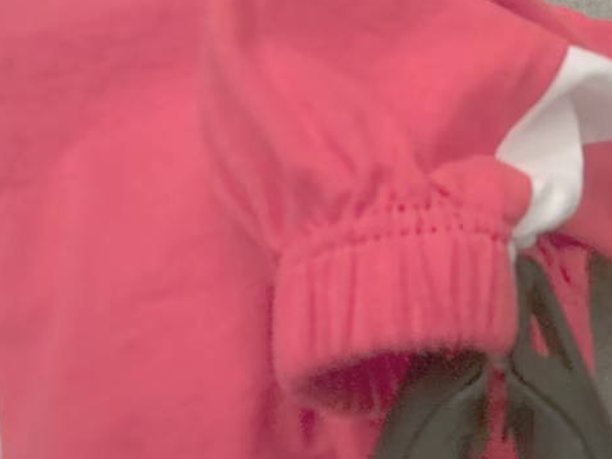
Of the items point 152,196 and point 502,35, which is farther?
point 152,196

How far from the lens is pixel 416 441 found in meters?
0.07

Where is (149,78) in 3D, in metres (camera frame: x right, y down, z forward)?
(-0.038, -0.039, 0.178)

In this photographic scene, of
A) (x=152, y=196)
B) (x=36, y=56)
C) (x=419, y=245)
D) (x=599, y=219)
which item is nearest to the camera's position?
(x=419, y=245)

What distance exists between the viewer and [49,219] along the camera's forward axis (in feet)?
0.54

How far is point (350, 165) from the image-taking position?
0.290ft

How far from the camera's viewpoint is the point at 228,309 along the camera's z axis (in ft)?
0.46

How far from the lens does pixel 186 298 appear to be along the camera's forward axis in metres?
0.14

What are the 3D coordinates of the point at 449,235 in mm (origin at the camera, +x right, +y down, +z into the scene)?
(18, 1, 81)

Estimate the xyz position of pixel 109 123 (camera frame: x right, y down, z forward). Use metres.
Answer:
(-0.046, -0.026, 0.175)

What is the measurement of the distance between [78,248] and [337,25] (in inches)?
3.27

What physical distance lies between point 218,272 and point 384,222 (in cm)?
6.7

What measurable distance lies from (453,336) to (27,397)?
103 millimetres

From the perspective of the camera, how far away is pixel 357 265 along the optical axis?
83mm

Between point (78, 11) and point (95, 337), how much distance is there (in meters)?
0.09

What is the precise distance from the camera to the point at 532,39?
10.0cm

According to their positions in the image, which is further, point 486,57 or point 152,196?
point 152,196

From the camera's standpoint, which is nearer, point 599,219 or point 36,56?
point 599,219

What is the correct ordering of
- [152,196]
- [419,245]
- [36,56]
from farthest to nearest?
[36,56] > [152,196] > [419,245]

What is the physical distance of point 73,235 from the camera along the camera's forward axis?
0.16 metres

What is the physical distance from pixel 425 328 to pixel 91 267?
95 mm

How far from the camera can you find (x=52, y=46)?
0.18 m

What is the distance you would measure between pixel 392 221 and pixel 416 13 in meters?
0.04
